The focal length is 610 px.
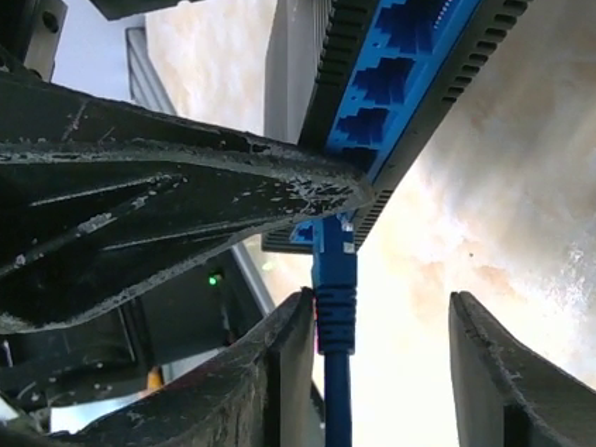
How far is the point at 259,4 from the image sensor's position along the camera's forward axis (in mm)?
299

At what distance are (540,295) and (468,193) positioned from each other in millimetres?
38

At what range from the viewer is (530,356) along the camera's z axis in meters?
0.096

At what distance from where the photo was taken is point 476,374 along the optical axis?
0.312 ft

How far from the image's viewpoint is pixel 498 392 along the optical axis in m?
0.082

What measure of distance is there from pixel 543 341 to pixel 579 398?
0.088 meters

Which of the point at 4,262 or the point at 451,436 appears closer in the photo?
the point at 4,262

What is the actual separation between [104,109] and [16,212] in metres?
0.033

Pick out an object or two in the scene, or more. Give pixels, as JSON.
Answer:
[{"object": "switch", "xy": [420, 7]}]

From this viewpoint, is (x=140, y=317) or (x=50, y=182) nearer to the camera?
(x=50, y=182)

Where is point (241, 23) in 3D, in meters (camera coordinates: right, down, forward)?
(-0.028, -0.105, 0.327)

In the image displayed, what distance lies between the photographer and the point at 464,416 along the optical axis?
0.113m

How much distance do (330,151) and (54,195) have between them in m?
0.052

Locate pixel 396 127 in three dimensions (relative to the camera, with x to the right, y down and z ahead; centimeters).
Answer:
(1.8, -1.7, 10.8)

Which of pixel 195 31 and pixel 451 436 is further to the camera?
pixel 195 31

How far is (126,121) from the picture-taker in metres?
0.105

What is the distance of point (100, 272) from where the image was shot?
138 millimetres

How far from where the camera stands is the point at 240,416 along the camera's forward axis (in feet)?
0.261
